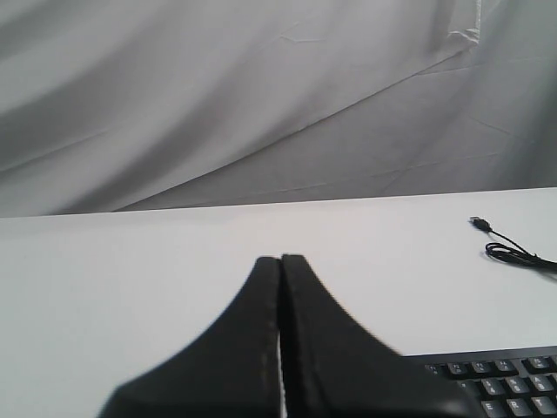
Operator: In the wrist camera, up or down from the end effector centerline, how far is the keyboard seen at (505, 383)? [mm] Number only. Positive means up.
Robot: -100
Operator: is the gripper right of the keyboard seen at (505, 383)
Robot: No
Operator: Along the approach vector, what's the offset from the TCP to the keyboard seen at (505, 383)? [mm] Number only.
Robot: 73
